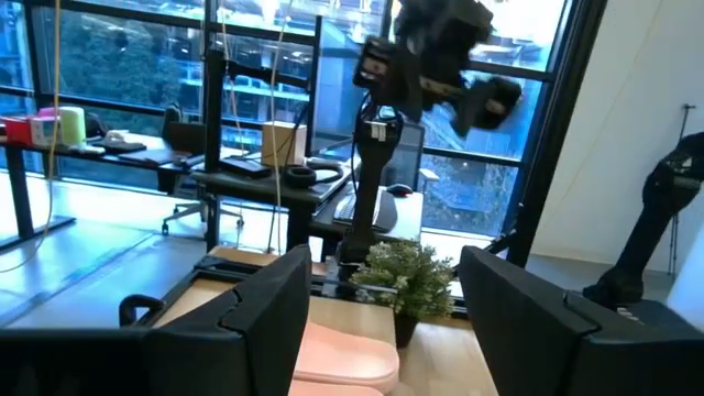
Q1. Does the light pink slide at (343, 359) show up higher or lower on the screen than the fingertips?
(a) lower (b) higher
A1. a

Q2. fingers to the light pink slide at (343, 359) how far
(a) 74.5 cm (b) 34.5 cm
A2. b

